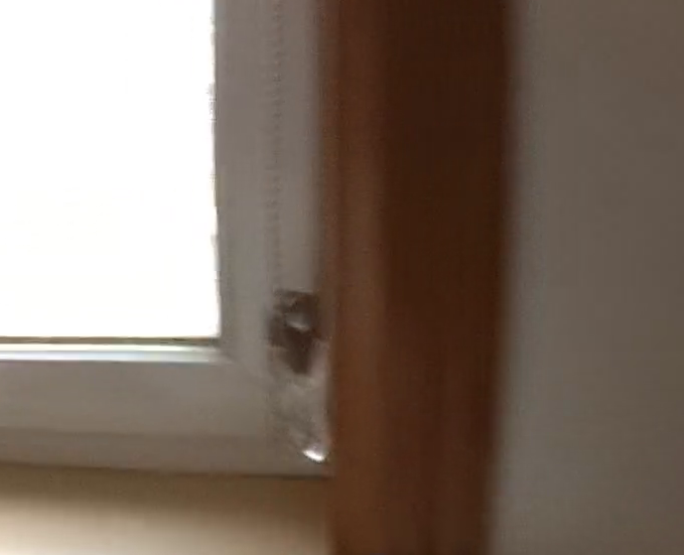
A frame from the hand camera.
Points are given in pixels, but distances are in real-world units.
straight-line distance the spot at (368, 270) to the spot at (279, 214):
12.4 centimeters.
distance from camera to the spot at (159, 543):
33.1 centimeters.
the spot at (368, 270) z distance from camera:
31.2 centimeters.
range to the spot at (170, 258):
46.3 centimeters.
camera range to the spot at (385, 290):
31.2 centimeters.
sensor-to-spot at (279, 214) distance:
42.3 centimeters.
